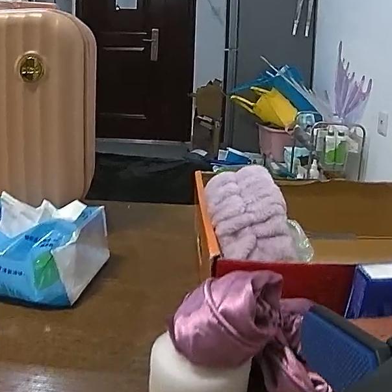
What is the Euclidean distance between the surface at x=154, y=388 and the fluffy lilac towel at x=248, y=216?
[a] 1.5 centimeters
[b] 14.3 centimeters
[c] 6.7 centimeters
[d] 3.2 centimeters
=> [b]
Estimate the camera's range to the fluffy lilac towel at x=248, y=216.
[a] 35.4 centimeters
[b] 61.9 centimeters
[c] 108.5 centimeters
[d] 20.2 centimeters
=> [a]
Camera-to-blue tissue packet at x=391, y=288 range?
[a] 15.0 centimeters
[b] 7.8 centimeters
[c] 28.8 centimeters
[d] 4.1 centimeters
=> [c]
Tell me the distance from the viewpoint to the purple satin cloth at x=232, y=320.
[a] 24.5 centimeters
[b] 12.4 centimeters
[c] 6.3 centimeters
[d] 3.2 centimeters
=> [a]
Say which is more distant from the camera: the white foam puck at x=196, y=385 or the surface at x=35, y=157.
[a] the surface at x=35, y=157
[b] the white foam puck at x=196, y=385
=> [a]
